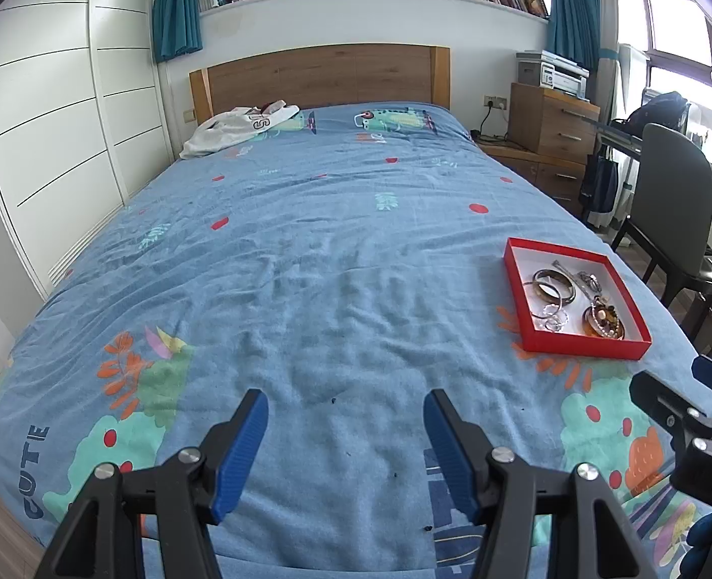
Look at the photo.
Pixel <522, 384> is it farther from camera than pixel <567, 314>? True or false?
False
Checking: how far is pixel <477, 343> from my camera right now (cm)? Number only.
33.2
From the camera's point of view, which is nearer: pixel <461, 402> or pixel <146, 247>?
pixel <461, 402>
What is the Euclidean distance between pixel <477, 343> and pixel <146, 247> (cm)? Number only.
65.0
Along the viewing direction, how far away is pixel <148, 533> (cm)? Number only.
16.7
